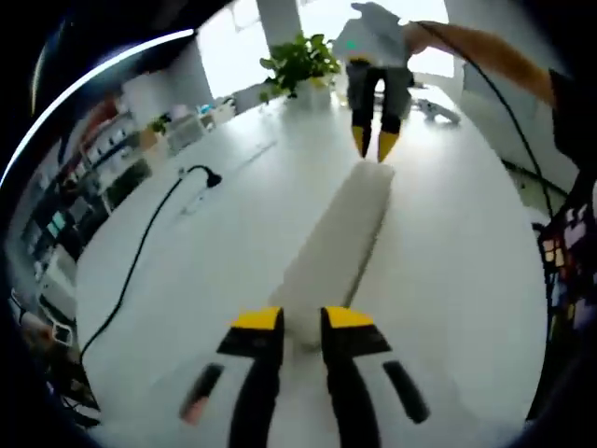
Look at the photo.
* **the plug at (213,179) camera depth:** 0.366 meters
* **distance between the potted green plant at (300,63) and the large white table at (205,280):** 0.859 meters
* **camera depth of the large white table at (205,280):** 0.209 meters
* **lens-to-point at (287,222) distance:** 0.250 meters
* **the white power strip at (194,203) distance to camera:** 0.348 meters
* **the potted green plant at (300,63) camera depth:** 0.632 meters
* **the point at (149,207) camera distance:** 0.407 meters
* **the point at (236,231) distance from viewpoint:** 0.261 meters
